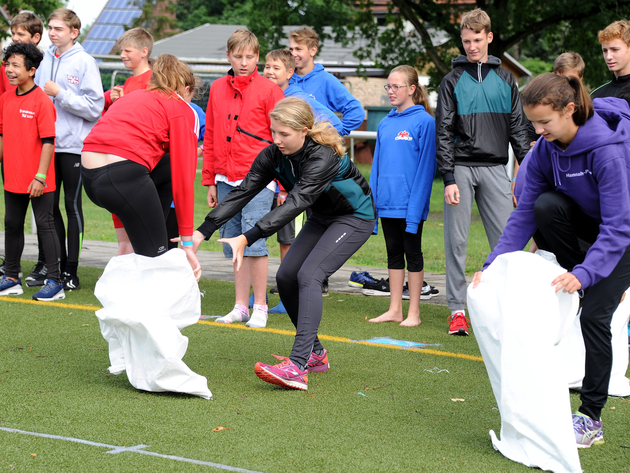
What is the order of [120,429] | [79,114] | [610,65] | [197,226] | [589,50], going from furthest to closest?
[589,50] > [197,226] > [79,114] > [610,65] > [120,429]

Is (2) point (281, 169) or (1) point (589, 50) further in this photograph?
(1) point (589, 50)

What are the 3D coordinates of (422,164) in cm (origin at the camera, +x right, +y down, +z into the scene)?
(85, -56, 573)

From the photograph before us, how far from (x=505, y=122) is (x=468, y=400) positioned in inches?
98.2

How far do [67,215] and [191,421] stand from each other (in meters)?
3.90

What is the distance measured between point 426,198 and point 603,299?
253cm

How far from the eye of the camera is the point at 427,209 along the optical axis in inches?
228

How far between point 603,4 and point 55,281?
48.2ft

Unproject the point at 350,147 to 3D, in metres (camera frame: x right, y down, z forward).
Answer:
(0.97, -2.42, 19.69)

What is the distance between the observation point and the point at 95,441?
312cm

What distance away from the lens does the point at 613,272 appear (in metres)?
3.23

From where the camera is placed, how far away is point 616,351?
13.2 feet

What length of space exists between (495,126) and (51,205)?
388 centimetres

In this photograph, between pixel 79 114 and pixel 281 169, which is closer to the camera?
pixel 281 169

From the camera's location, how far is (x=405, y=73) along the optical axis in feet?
18.9

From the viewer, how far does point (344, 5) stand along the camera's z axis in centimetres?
2150

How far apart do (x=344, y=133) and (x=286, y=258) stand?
7.70ft

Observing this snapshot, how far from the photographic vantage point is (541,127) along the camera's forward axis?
314 cm

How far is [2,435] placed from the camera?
3143 mm

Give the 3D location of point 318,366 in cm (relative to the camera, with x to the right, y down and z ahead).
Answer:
(2, 80, 446)

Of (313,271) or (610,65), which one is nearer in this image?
(313,271)

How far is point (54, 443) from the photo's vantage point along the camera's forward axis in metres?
3.08

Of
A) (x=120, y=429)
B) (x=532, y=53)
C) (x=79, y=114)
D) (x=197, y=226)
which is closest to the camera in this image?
(x=120, y=429)
